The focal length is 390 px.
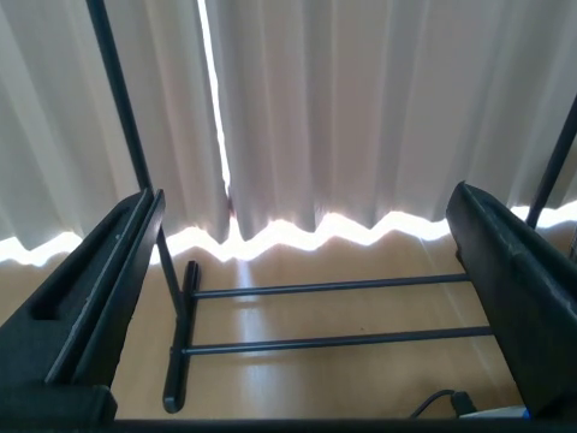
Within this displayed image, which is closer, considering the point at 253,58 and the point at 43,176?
the point at 253,58

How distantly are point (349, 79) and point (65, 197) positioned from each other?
31.13 inches

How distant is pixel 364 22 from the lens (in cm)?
80.2

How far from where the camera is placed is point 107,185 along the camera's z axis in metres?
1.022

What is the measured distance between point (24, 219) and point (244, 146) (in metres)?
0.659

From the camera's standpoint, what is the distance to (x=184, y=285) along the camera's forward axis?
38.66 inches

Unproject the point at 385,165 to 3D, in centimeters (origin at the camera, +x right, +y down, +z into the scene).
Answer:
(24.2, -13.2, 100.5)

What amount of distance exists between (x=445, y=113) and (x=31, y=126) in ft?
3.217

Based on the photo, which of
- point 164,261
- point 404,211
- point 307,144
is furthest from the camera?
point 404,211

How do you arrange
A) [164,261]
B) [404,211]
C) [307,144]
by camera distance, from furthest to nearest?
[404,211]
[307,144]
[164,261]

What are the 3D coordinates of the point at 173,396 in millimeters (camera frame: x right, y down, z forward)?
(-225, 349, 757)

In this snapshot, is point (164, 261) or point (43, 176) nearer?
point (164, 261)

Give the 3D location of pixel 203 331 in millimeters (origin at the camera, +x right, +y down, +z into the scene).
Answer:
(-199, 264, 906)

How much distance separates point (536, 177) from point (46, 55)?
1.223 metres

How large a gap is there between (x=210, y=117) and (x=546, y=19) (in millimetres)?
736

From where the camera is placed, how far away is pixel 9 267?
1.074m

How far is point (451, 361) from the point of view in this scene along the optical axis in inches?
32.49

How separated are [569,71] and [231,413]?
3.378 ft

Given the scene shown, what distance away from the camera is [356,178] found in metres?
1.031

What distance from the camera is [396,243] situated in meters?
1.107

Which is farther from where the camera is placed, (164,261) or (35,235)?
(35,235)

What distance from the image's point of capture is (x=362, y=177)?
3.356ft

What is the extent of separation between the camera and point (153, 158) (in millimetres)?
962
